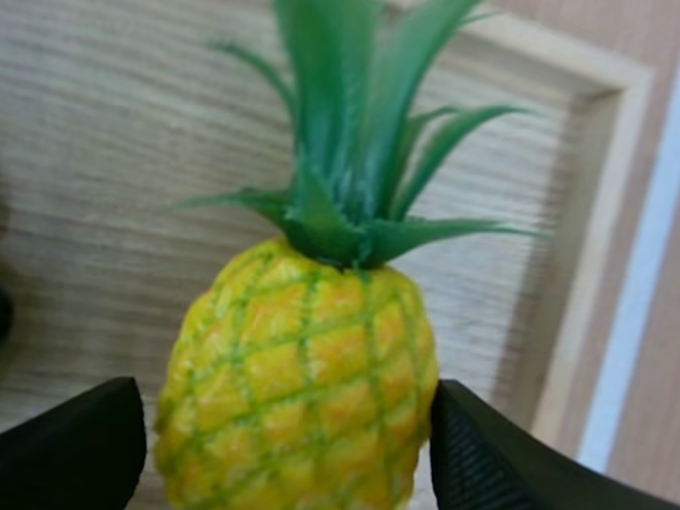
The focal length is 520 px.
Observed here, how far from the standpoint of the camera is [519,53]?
0.138m

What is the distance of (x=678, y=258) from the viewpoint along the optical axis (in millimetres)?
178

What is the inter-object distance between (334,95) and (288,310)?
0.039 meters

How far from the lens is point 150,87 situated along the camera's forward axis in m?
0.134

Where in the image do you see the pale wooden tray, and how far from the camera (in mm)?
(583, 108), 155 mm

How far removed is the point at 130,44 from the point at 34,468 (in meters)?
0.102

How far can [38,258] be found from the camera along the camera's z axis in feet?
0.434

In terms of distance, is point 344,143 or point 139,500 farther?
point 139,500

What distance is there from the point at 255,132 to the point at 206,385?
72 millimetres

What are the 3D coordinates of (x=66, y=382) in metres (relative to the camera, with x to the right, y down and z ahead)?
(-0.073, 0.034, 0.136)

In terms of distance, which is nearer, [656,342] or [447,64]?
[447,64]

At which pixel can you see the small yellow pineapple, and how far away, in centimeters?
(302, 414), 9.2 centimeters

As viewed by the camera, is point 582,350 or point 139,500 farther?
point 582,350

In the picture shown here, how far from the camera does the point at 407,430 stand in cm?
10.1

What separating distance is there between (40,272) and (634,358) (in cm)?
18.8

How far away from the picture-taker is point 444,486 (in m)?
0.102

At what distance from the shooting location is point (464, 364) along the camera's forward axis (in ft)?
0.516

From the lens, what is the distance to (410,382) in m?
0.101

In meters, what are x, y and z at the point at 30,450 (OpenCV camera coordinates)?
(-0.047, 0.030, 0.077)
